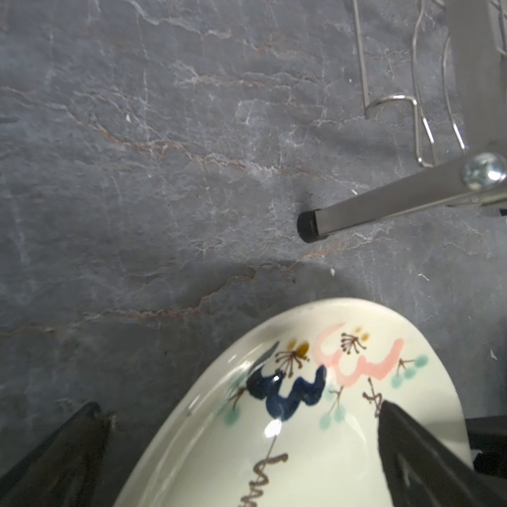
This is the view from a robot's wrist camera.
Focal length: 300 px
You're trying to reach the rubber-tipped leg seen at [308, 229]. Move left or right?
right

Measure how far the rubber-tipped leg seen at [308, 229] sits above or below the gripper's centerline in the wrist view. (Unit: inches) Use signs: + is up.
1.0

Tell me the up/down offset of the floral plate seen at [266, 438] relative to the end effector's line of sight in the wrist image. (Unit: inches) Positive means up.
-1.2

